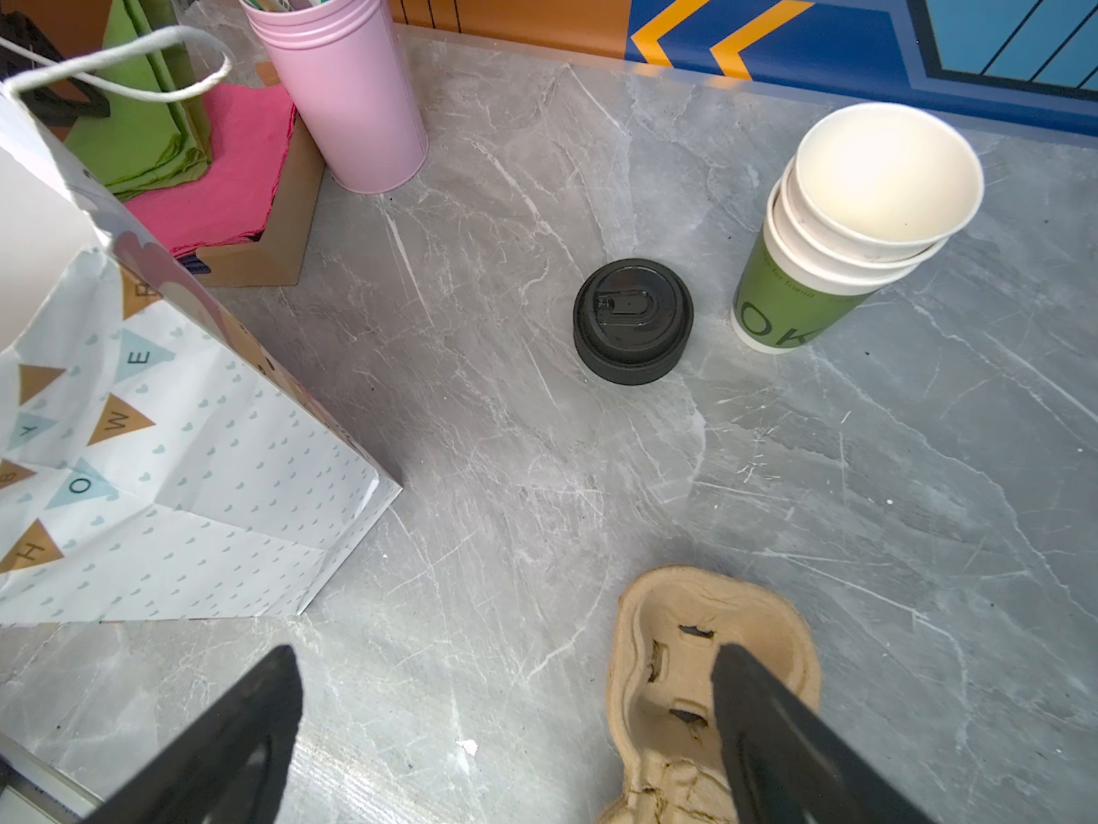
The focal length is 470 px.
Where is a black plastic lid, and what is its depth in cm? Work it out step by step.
Location: (633, 301)
Opposite edges: (633, 258), (633, 384)
Apparent size = 384 − 258 = 126 px
Actual size ≈ 9.1 cm
Depth = focal length × actual size / apparent size = 470 × 9.1 / 126 = 33.9 cm
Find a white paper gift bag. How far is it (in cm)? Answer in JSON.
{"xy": [102, 465], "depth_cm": 15.0}
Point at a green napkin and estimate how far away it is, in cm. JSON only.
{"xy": [144, 148], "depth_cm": 44.4}
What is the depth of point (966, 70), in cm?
42.1
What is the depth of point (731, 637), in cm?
28.2
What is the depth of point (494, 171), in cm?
46.0
